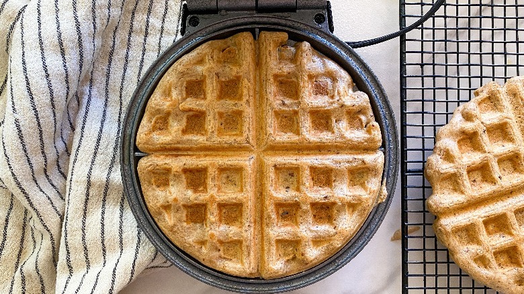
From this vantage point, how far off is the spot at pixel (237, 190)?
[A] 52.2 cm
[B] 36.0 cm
A
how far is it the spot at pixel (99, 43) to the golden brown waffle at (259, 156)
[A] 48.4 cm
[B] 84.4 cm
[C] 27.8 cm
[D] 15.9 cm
D
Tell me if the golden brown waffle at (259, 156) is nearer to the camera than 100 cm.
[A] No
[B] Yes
B
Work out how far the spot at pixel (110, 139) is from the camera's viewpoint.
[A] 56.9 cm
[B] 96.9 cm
A
